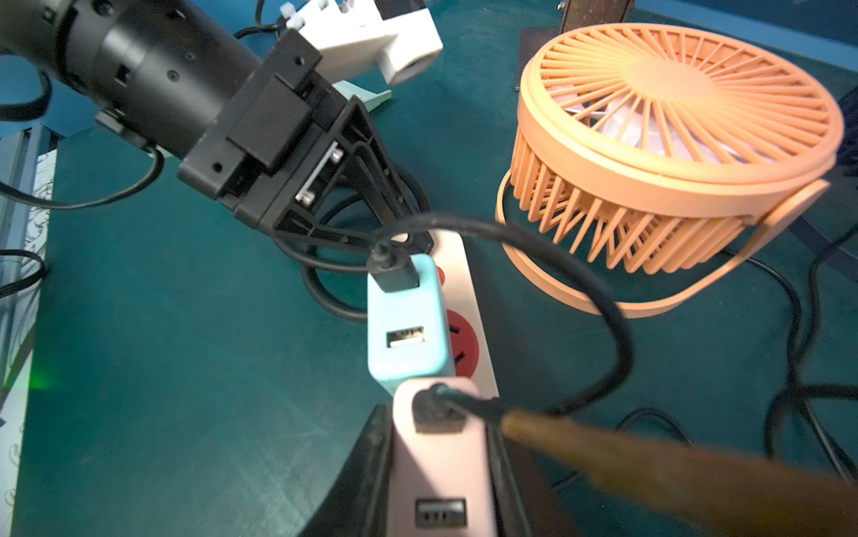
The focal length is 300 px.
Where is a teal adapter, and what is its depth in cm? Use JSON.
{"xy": [408, 334], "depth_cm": 9.3}
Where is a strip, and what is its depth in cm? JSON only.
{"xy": [468, 287], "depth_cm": 18.9}
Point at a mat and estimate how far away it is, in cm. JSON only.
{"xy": [186, 326], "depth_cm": 20.5}
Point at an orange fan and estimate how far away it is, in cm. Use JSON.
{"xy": [673, 139], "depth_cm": 13.9}
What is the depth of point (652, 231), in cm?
16.5
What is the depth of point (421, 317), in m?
0.093
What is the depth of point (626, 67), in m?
0.169
